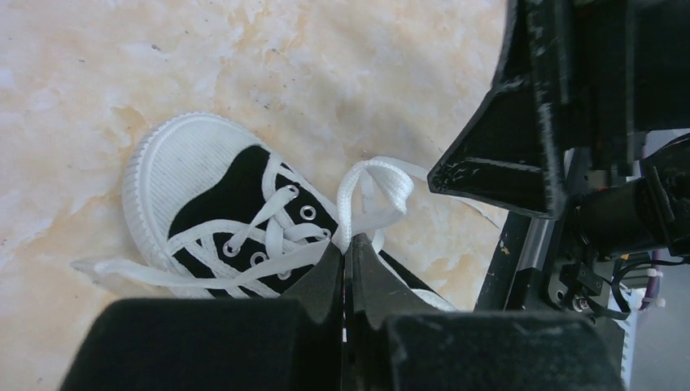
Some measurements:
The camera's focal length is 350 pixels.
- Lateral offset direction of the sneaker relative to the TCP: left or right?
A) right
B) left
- B
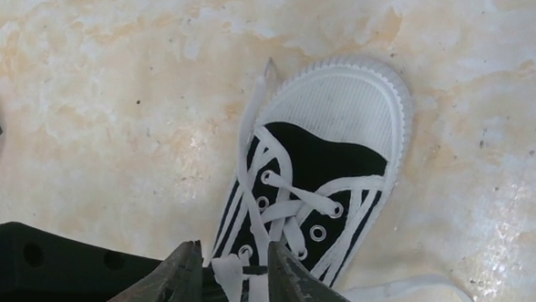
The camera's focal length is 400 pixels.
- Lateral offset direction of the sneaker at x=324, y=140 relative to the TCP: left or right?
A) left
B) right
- B
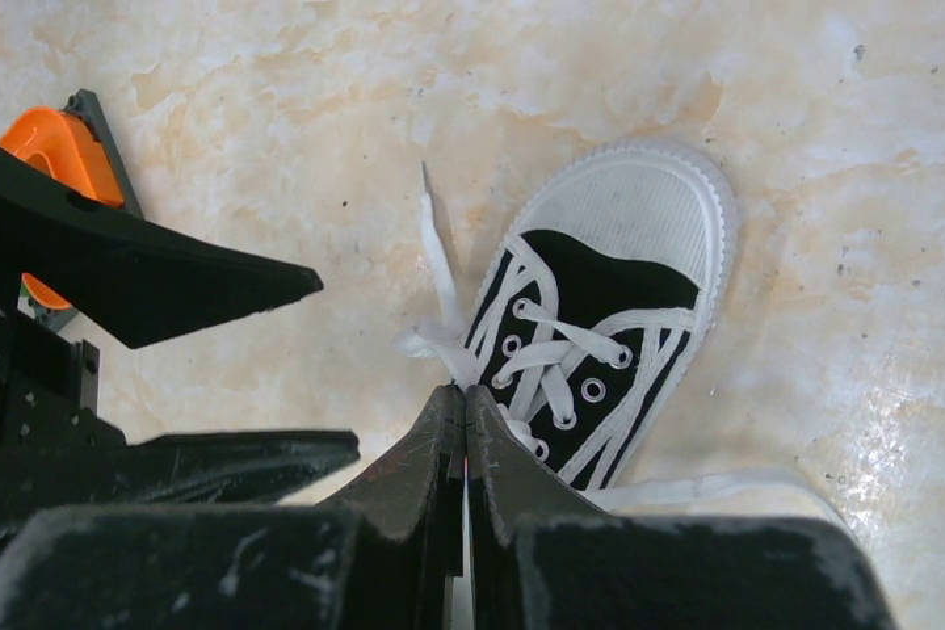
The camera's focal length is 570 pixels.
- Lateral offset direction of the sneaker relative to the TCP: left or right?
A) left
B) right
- B
